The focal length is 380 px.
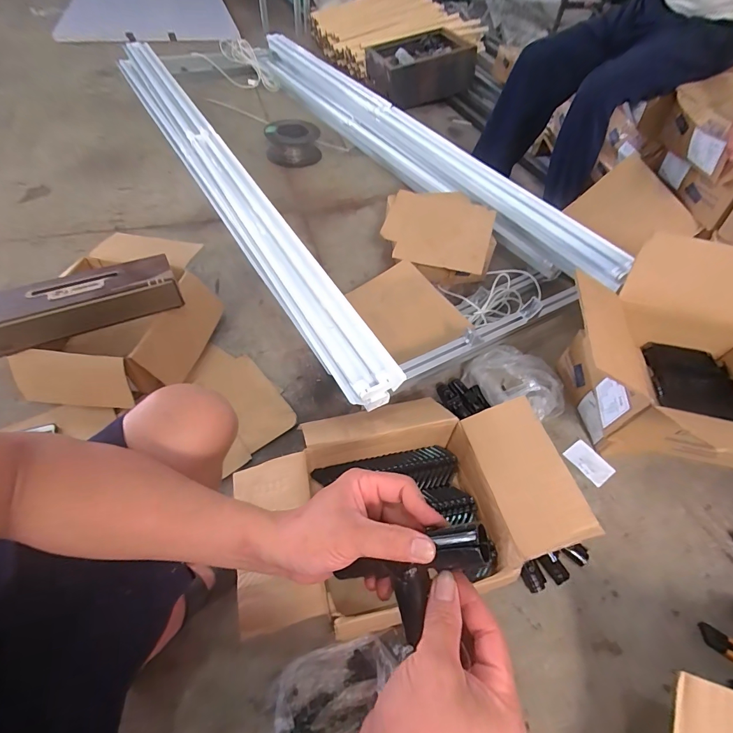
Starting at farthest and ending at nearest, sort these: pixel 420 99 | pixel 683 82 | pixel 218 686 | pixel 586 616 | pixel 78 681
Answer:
pixel 420 99 > pixel 683 82 > pixel 586 616 > pixel 218 686 > pixel 78 681

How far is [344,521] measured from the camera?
306 millimetres

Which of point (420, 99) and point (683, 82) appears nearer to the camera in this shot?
point (683, 82)

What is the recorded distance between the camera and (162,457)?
39.8 centimetres

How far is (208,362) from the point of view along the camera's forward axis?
1.026 metres

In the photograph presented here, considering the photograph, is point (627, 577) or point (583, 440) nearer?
point (627, 577)

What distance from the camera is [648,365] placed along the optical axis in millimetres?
883

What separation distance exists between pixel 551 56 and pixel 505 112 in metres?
0.208

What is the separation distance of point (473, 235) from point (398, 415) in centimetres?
67.5

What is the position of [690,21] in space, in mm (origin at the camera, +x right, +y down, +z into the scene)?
(923, -983, 1095)

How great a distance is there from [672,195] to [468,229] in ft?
2.310

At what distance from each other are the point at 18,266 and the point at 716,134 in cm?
218.4

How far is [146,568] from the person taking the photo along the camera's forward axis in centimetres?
42.3

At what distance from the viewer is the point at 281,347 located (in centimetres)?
104.4

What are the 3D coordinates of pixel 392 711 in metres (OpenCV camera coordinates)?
(0.015, 0.205, 0.229)

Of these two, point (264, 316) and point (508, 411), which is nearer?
point (508, 411)

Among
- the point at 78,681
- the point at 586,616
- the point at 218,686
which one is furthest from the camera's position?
the point at 586,616

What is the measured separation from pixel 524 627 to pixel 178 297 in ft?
3.226

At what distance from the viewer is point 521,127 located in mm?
1506

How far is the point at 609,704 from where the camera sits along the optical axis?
2.004 ft

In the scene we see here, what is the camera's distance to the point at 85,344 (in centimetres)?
96.5

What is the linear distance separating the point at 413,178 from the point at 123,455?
161.8 centimetres

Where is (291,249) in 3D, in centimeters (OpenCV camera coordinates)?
(-21.2, -33.1, 108.8)
